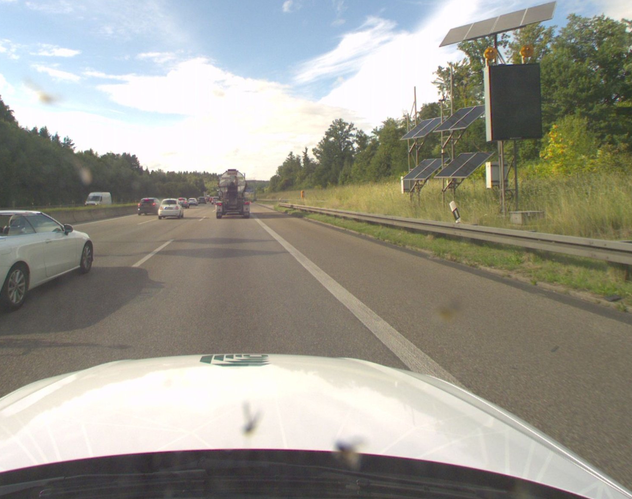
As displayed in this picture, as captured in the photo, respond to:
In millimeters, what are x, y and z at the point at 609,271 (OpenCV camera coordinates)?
(4382, 257, 7656)

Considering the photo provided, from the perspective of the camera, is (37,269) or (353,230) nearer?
(37,269)

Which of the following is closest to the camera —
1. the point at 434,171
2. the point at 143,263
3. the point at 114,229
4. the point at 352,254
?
the point at 143,263

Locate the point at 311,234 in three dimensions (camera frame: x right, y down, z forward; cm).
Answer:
(-30, -60, 1684)

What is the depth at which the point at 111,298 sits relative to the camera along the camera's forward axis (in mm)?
6026

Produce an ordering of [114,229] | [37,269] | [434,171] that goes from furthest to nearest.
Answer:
[114,229] → [434,171] → [37,269]

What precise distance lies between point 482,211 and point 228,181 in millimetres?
19734

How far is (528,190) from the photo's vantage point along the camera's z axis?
1586 cm

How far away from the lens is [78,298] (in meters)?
6.01

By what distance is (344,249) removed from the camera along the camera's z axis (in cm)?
1216

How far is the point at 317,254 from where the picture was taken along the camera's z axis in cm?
1119

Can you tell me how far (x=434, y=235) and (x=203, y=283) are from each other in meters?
8.09

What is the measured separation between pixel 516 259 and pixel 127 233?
1431 centimetres

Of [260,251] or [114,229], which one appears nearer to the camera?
[260,251]

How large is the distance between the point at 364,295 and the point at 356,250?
17.7ft

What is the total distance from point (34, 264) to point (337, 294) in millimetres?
4657

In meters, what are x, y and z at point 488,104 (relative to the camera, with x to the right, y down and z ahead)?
(4.67, -4.04, 12.51)

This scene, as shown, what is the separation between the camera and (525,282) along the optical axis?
8.18 metres

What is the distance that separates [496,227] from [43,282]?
31.4 ft

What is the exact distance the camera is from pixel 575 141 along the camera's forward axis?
3452 cm

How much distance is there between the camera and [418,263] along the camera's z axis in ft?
32.6

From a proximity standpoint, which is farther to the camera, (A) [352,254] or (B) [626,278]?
(A) [352,254]

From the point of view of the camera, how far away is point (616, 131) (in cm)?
4552
